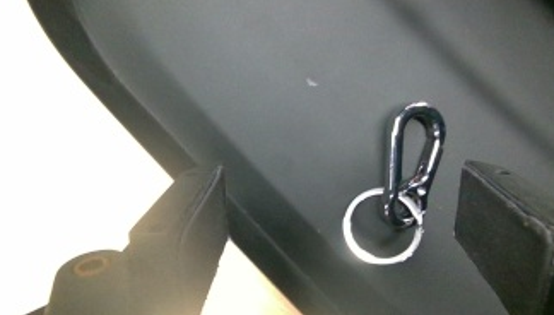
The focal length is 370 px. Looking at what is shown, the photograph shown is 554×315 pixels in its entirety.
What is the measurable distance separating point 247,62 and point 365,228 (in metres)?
0.083

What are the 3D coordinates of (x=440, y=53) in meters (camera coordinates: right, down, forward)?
(0.065, -0.041, 0.144)

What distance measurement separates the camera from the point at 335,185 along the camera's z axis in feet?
0.493

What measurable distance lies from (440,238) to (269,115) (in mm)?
86

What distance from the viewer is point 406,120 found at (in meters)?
0.145

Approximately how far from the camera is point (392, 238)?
0.148 meters

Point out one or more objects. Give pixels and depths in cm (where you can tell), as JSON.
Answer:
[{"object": "small black carabiner", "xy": [412, 154], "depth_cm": 14.7}, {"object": "tray", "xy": [229, 53], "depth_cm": 15.3}, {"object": "silver key ring", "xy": [383, 231]}]

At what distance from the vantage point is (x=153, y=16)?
15.7cm

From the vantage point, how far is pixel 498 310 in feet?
0.473

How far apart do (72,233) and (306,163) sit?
0.337 feet

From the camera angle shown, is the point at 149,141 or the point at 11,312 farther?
the point at 11,312

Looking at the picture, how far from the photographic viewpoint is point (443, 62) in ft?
0.472

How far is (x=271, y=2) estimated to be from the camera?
0.496 feet

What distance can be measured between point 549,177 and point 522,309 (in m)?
0.096

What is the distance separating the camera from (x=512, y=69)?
0.141 meters

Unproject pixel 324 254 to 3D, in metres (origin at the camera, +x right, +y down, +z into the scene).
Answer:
(0.020, 0.040, 0.152)
